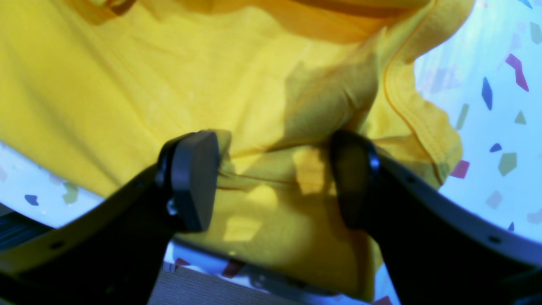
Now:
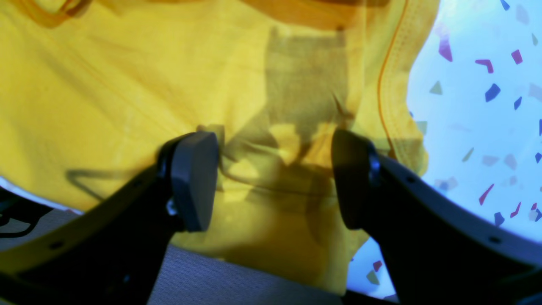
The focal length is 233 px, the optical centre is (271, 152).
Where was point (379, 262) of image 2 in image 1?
hidden
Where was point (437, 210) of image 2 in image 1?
on the gripper
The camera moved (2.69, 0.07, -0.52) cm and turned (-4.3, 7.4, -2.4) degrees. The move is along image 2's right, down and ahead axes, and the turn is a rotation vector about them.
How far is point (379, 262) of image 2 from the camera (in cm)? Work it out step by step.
In image 1: hidden, so can't triangulate
Estimated depth ≈ 14.3 cm
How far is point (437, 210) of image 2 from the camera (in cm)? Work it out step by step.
In image 1: it moves with the camera, so can't triangulate
Estimated depth ≈ 5.9 cm
